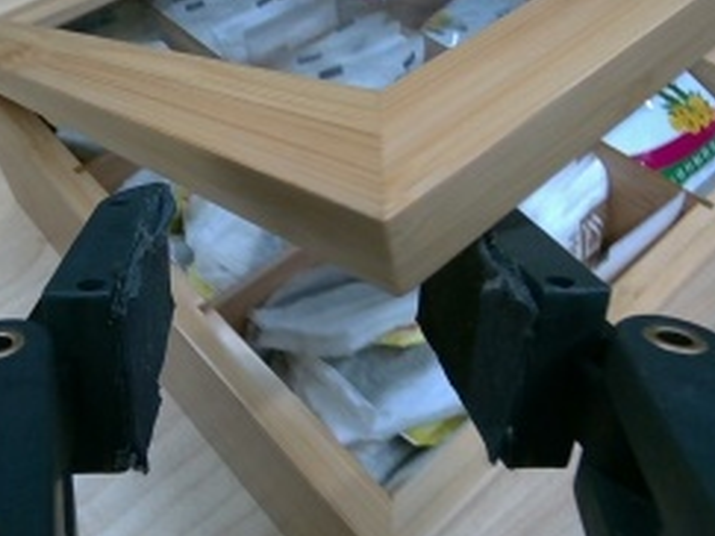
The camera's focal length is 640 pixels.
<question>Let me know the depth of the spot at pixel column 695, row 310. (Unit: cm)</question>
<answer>28.3 centimetres</answer>
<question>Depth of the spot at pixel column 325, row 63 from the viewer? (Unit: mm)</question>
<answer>234 millimetres</answer>
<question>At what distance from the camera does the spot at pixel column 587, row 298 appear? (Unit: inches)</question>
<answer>3.2 inches</answer>
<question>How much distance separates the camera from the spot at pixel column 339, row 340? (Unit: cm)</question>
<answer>17.9 centimetres</answer>
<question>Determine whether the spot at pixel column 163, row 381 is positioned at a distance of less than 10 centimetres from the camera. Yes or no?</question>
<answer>no</answer>
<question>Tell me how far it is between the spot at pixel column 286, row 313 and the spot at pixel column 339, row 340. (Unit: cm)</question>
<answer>1.9 centimetres</answer>
